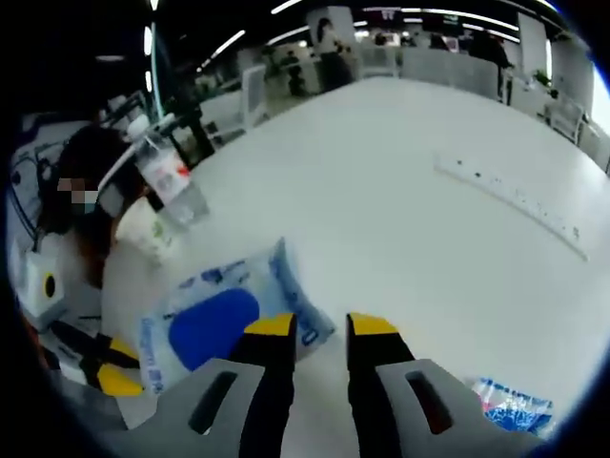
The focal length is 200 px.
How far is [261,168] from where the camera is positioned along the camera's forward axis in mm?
318

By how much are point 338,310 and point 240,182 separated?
250mm

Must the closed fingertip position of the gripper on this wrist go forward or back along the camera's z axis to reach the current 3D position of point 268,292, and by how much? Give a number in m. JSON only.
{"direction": "forward", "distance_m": 0.030}

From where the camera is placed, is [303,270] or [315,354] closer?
[315,354]

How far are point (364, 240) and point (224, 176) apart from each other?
0.280 m

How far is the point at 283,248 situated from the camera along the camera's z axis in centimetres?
17.5

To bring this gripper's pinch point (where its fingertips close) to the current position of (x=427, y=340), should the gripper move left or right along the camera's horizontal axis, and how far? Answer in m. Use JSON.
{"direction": "right", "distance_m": 0.071}

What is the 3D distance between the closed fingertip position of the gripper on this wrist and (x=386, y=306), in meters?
0.046

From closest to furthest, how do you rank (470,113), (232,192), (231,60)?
1. (232,192)
2. (470,113)
3. (231,60)

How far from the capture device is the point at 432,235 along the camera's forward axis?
166 millimetres

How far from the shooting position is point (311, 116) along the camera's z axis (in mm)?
436

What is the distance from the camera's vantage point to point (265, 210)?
24.4cm

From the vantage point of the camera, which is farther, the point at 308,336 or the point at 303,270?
the point at 303,270

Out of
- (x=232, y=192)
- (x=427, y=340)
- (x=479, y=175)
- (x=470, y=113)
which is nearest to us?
(x=427, y=340)

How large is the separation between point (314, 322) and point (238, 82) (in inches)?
169.90

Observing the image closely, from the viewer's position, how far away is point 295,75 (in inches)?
126.07

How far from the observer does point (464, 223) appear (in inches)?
6.36

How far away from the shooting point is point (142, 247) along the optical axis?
18.9 cm

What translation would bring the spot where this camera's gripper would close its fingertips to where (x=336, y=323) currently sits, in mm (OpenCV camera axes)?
(7, 20, 11)

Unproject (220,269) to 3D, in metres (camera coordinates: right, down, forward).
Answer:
(-0.093, 0.045, 0.184)

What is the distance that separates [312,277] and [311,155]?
20.6cm

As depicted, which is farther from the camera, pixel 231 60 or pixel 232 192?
pixel 231 60

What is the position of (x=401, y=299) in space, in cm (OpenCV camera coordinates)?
(6.8, 5.8, 13.8)

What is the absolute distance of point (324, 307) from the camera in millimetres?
150

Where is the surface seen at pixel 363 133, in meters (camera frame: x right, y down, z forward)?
(0.088, -0.159, 0.321)

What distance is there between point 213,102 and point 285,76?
2.539 metres
